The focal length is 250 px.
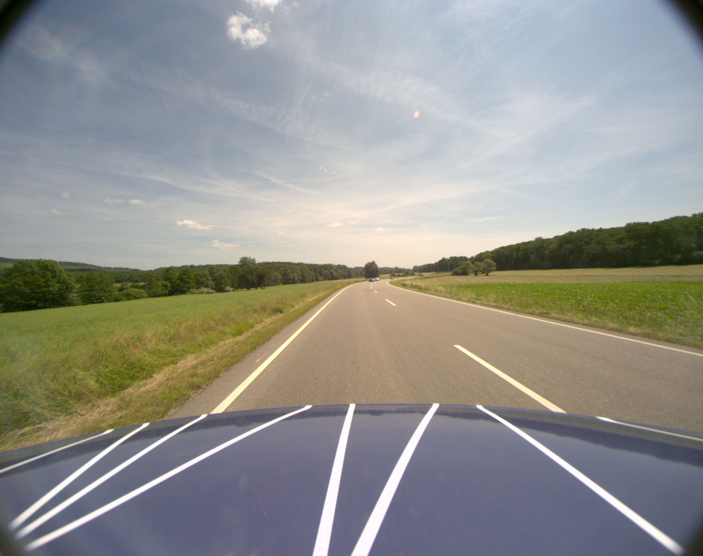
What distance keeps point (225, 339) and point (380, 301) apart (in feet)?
34.5

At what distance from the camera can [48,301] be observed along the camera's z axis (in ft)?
244

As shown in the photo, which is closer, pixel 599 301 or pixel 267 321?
pixel 267 321

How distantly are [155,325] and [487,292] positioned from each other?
34.0 m

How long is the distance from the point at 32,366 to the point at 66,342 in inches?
133

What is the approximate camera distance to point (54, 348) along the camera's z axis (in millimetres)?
7972

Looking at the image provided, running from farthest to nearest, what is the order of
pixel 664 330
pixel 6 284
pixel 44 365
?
pixel 6 284
pixel 664 330
pixel 44 365

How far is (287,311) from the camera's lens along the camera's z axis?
48.5ft

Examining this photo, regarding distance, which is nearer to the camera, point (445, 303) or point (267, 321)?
point (267, 321)

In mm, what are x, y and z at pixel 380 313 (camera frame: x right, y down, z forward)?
(1275, 1491, 11239)

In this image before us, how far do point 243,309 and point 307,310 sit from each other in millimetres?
5735

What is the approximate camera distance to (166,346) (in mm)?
8918

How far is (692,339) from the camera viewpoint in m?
6.35

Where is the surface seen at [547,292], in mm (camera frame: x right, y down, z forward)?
(23140, 1403, 29410)

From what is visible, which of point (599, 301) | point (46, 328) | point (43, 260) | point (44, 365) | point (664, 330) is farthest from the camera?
point (43, 260)

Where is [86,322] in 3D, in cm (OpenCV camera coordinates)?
(-1673, 264, 1551)

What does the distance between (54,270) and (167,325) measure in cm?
10357

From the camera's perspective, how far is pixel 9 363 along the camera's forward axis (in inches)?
259

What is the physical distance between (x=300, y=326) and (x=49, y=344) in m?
8.68

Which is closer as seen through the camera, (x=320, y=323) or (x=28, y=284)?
(x=320, y=323)

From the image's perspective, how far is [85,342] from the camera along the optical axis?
8534 mm

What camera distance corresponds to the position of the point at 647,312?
16.0 m

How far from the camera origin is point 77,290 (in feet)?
261
